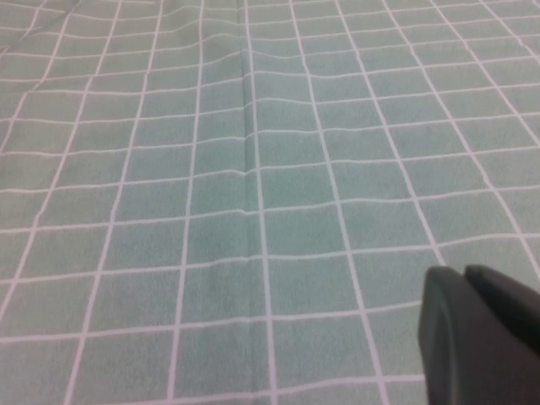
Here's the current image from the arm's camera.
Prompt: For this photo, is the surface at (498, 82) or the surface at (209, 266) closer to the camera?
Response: The surface at (209, 266)

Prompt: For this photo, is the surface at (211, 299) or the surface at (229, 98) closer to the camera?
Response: The surface at (211, 299)

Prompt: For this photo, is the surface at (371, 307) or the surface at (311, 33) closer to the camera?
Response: The surface at (371, 307)

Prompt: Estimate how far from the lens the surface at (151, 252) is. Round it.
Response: Around 12 in

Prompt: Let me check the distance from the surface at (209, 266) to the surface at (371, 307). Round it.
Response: Around 4 in

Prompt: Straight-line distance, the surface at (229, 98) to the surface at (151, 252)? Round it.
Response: Around 7 in

